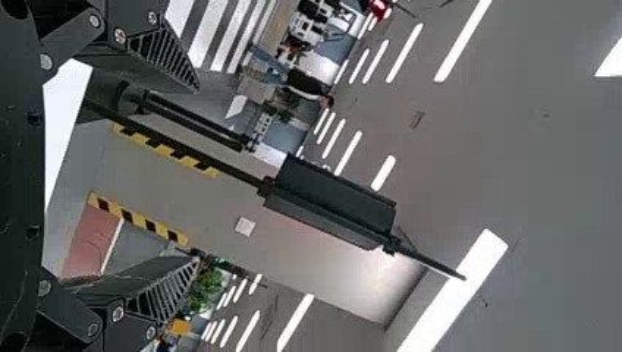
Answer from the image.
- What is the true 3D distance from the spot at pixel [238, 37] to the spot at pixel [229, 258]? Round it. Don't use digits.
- Two hundred seventy-four centimetres
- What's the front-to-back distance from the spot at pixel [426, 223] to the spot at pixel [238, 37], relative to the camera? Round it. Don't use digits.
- One hundred two centimetres
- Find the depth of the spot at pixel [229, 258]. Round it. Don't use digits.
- Two hundred thirty-three centimetres
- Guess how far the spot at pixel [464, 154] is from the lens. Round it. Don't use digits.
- Two hundred seventy-three centimetres
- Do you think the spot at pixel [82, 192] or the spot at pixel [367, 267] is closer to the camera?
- The spot at pixel [82, 192]
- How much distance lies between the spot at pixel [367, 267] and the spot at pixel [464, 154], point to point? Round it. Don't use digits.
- One hundred twenty-nine centimetres
